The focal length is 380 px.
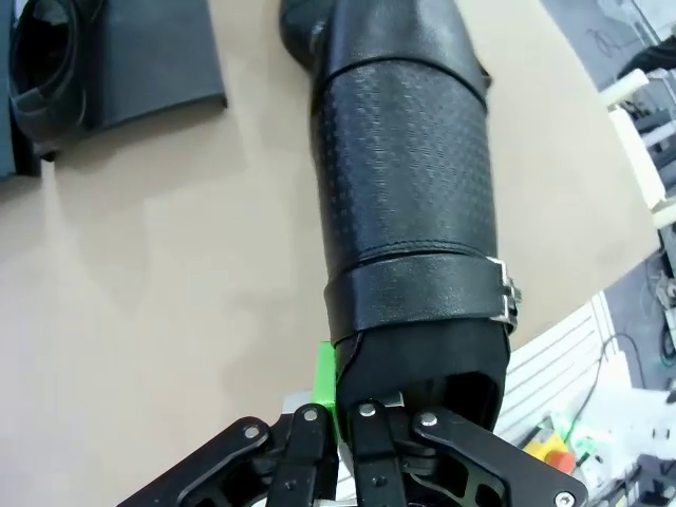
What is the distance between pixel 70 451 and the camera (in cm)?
30.3

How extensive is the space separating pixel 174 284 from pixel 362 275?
30.4cm

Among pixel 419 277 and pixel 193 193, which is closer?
pixel 419 277

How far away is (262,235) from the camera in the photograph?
391 mm

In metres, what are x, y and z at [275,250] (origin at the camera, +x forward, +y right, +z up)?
(0.391, -0.066, 0.009)

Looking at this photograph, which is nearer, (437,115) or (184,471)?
(184,471)

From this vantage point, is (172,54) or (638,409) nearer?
(172,54)

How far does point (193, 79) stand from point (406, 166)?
0.304 meters

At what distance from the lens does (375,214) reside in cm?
11.5

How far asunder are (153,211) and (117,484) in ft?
0.977

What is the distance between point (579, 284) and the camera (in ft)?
1.559

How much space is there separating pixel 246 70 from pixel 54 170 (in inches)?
10.20

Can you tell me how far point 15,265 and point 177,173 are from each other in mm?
222

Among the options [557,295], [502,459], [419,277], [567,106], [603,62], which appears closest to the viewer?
[502,459]

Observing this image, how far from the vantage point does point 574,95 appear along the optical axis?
1.791 feet

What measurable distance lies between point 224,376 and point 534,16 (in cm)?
79.2

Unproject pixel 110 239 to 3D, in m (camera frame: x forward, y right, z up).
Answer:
(0.353, -0.240, 0.021)

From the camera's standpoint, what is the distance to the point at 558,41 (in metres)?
0.568

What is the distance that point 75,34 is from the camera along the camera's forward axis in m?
0.222

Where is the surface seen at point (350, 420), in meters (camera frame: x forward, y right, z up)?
(0.103, 0.003, -0.046)

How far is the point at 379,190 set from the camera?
11.6cm

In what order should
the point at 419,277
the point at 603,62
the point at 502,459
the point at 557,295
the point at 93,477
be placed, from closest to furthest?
1. the point at 502,459
2. the point at 419,277
3. the point at 93,477
4. the point at 557,295
5. the point at 603,62

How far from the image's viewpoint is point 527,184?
0.480 metres
